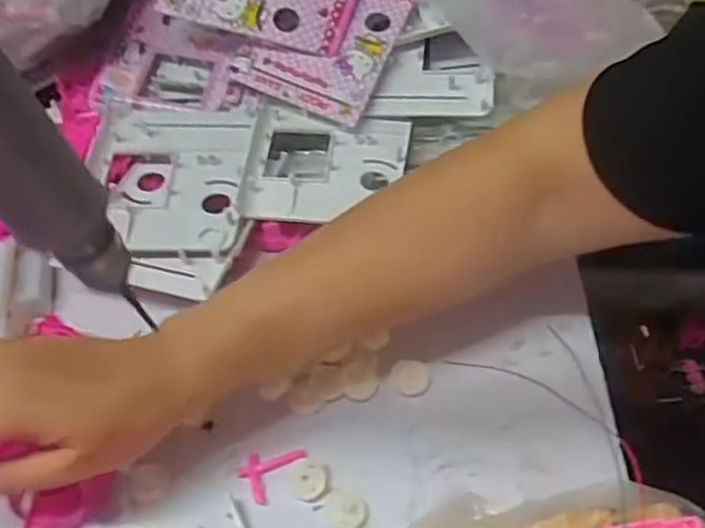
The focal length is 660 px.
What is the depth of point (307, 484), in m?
0.379
